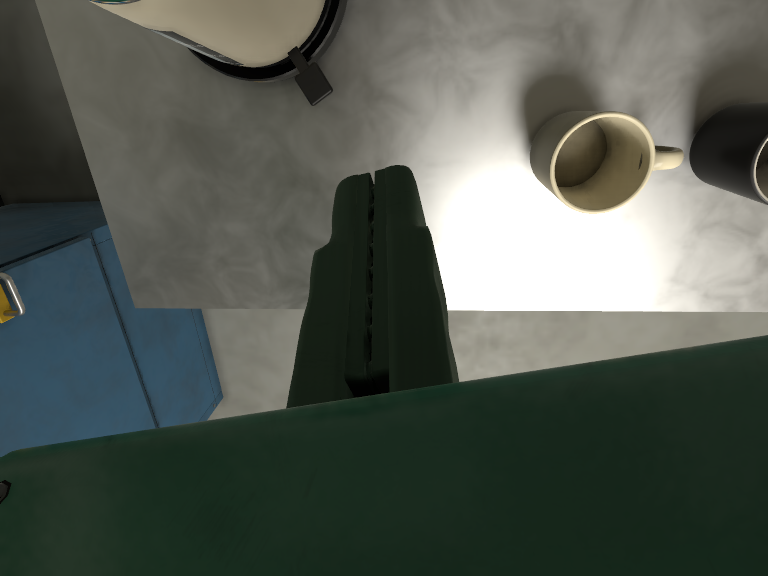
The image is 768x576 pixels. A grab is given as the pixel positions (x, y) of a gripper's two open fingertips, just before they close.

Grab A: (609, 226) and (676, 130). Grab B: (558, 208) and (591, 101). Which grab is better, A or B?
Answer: B

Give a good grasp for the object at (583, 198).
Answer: [[545, 193], [592, 105]]

